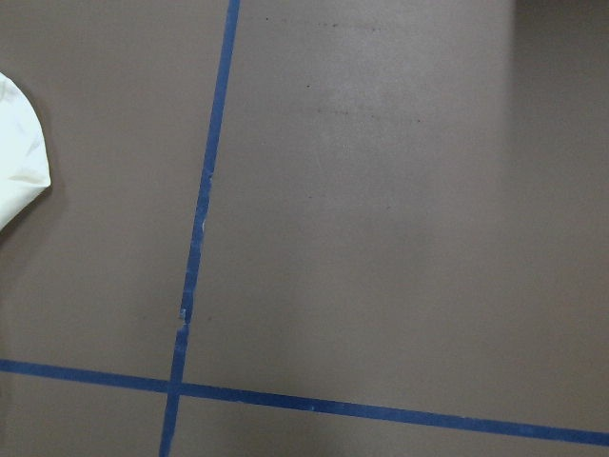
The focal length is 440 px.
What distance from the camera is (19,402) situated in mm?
357

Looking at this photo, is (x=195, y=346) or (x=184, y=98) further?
(x=184, y=98)

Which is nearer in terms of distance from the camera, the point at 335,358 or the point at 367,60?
the point at 335,358

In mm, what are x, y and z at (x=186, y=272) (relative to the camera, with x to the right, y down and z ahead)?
(-99, 38, 366)

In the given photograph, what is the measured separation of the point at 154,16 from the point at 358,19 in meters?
0.182

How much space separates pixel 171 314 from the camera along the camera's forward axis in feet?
1.190

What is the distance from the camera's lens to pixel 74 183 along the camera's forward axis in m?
0.379

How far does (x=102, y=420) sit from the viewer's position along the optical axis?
0.354 meters

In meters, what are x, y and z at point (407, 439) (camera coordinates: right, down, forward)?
(0.080, 0.167, 0.346)

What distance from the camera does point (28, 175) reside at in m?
0.368

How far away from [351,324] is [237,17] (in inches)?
11.24

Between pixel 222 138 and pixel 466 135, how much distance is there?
0.685 feet

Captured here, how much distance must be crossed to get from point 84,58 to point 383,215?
0.982ft

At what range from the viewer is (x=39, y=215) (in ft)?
1.235

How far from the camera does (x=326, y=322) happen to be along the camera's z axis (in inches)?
14.12

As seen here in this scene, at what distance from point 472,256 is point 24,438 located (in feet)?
1.291

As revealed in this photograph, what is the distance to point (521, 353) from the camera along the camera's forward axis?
1.155 feet

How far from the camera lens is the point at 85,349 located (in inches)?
14.22

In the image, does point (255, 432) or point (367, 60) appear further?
point (367, 60)

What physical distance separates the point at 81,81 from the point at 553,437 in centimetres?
49.3

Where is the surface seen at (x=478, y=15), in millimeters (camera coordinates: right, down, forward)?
(152, -186, 386)
